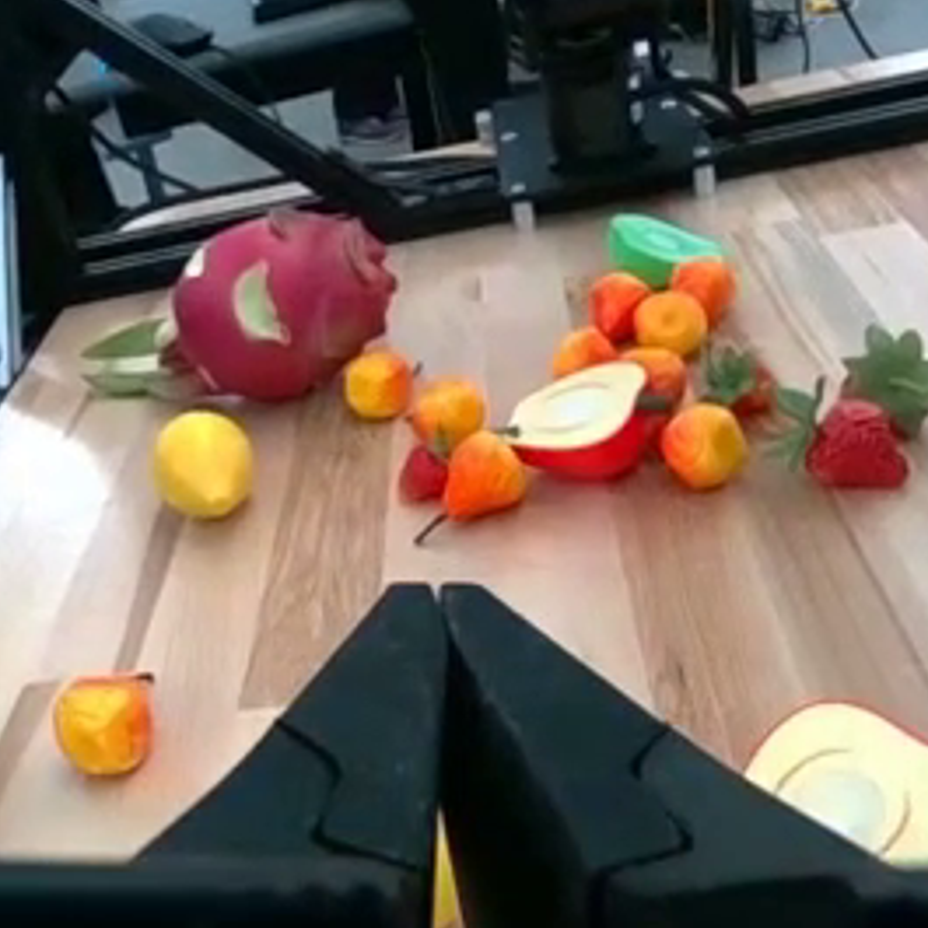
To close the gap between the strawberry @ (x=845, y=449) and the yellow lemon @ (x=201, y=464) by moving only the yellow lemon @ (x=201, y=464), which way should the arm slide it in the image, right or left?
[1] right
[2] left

1

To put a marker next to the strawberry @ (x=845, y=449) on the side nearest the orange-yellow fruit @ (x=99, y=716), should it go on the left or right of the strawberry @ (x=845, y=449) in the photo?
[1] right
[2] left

2

